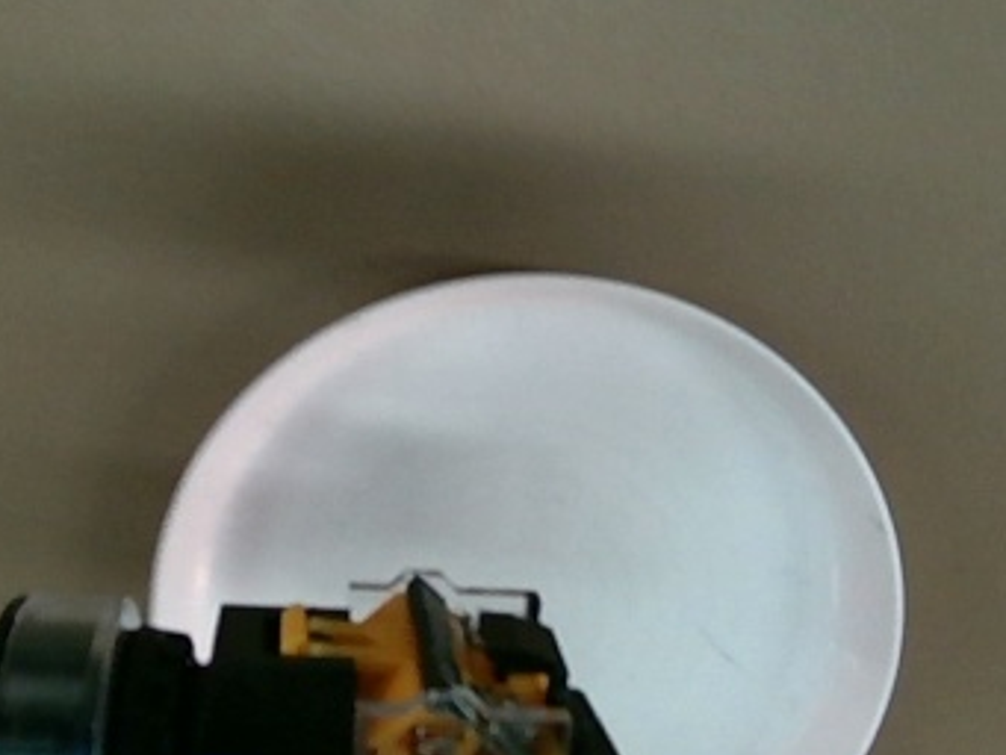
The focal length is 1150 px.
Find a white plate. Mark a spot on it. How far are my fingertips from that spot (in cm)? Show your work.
Where the fingertips would meet: at (289, 735), depth ~ 16.4 cm
White plate: at (582, 440), depth ~ 28.4 cm
Ahead = object depth - fingertip depth = 28.4 - 16.4 = 12.0 cm
Right of the fingertips ~ 6.5 cm
Down from the fingertips ~ -3.0 cm
Total distance = sqrt(ahead**2 + right**2 + down**2) = sqrt(12.0**2 + 6.5**2 + (-3.0)**2) = 14.0 cm
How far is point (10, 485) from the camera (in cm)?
29.7
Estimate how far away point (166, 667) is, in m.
0.13
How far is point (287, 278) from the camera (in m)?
0.28
